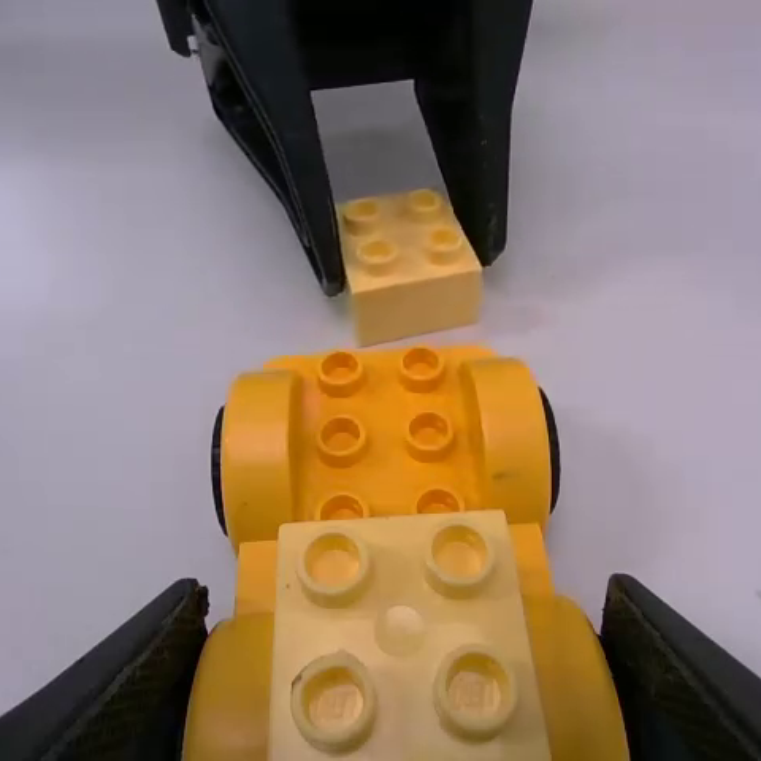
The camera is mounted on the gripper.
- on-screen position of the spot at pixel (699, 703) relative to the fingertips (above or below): Below.
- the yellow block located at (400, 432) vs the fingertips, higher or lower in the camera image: Higher.
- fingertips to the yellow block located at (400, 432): 4 cm.
